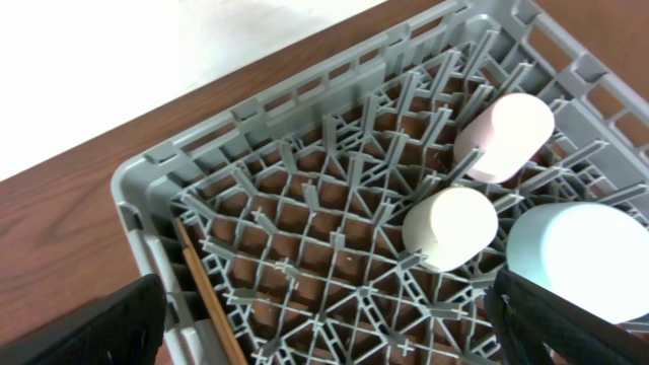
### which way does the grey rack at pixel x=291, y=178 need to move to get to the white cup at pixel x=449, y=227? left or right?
right

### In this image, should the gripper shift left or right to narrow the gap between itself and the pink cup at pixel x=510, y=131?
right

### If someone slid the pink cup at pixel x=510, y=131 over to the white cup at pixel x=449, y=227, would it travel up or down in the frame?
down

